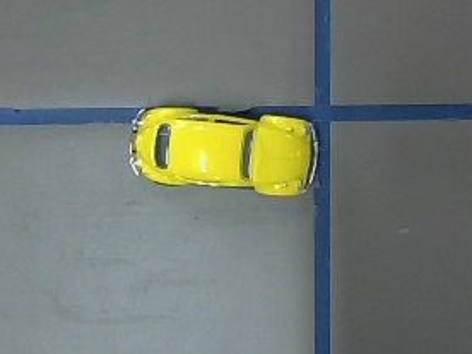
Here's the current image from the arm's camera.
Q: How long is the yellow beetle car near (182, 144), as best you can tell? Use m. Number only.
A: 0.113
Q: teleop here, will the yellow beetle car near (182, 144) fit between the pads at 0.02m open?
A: no
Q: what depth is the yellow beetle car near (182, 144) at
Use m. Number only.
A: 0.460
